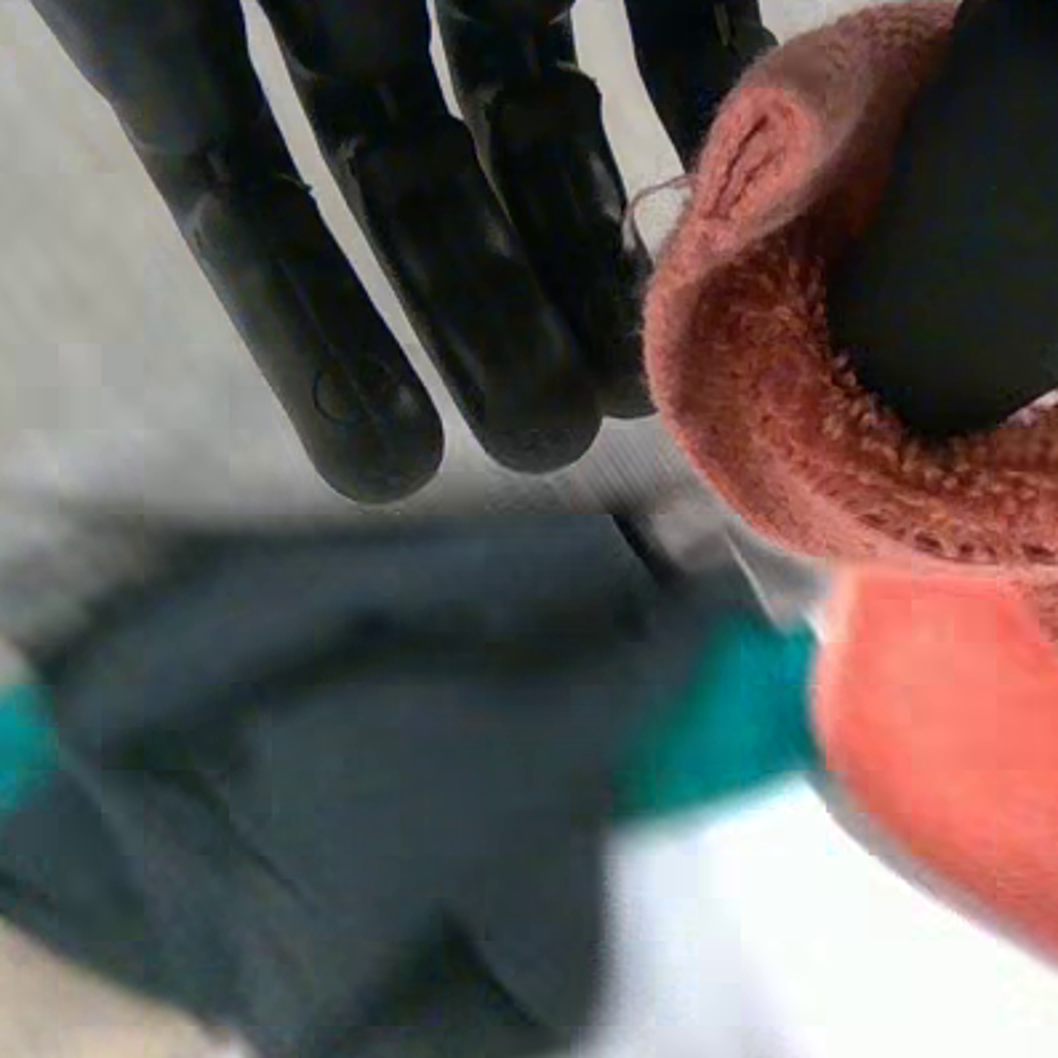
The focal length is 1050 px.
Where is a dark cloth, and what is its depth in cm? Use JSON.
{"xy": [321, 819], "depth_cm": 29.5}
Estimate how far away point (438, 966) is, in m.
0.281
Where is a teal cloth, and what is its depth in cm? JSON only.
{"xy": [736, 731], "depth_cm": 35.0}
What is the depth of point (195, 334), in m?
0.638
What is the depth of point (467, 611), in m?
0.302
